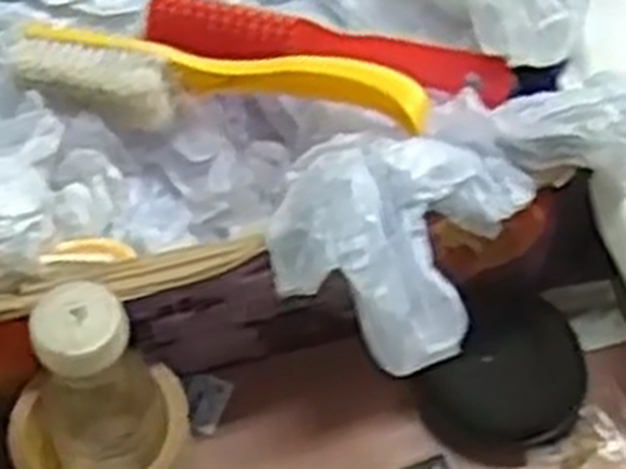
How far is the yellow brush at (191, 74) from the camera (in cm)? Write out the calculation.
Edge pixels: (8, 63), (429, 113)
True span parallel to the image plane ≈ 21.5 cm
Span in pixels = sqrt((429 - 8)^2 + (113 - 63)^2) = 424 px
Focal length ≈ 1240 px
Depth = focal length * true span / span in pixels = 1240 * 21.5 / 424 = 62.9 cm
